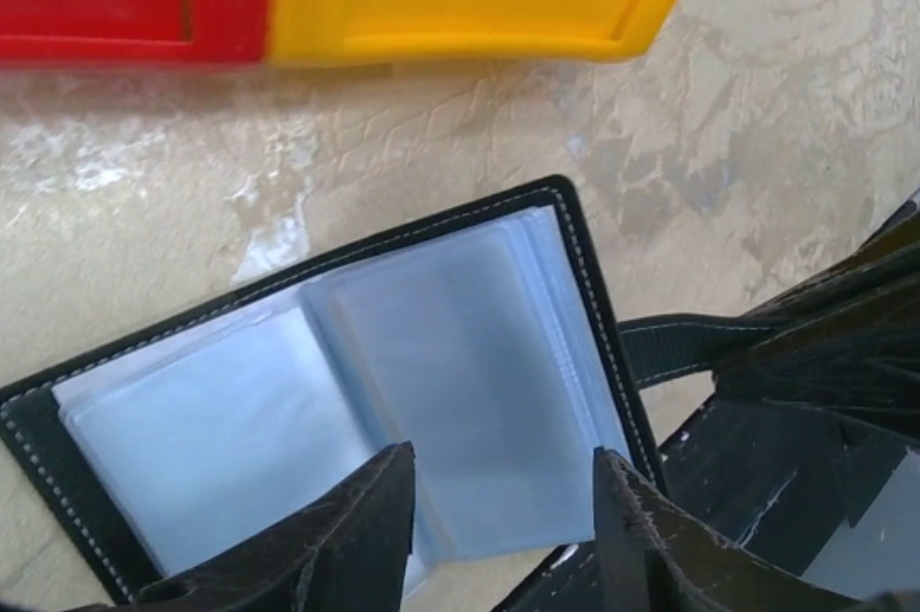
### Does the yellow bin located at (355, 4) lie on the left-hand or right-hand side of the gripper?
left

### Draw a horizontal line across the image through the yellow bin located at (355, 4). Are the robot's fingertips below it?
yes

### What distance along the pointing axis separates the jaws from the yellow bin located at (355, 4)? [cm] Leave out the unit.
7.3

